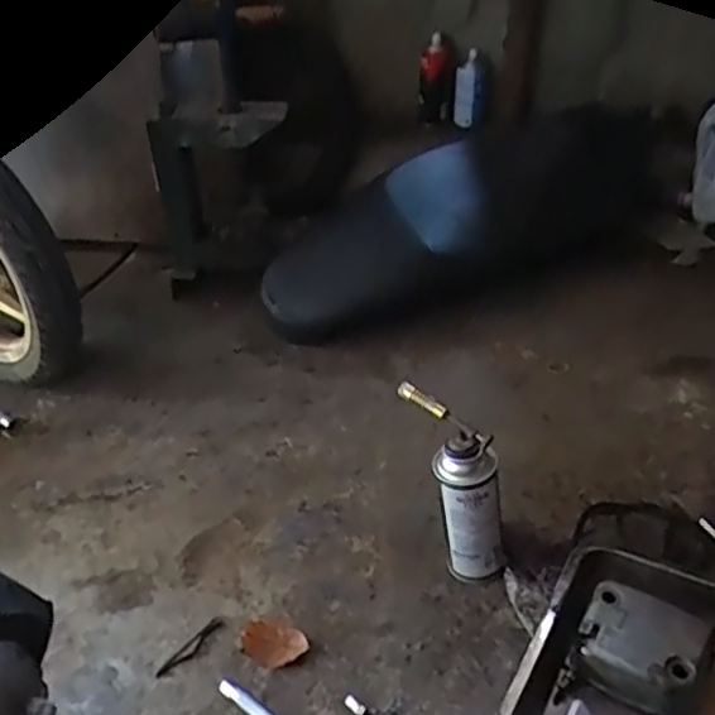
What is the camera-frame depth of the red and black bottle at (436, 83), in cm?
167.8
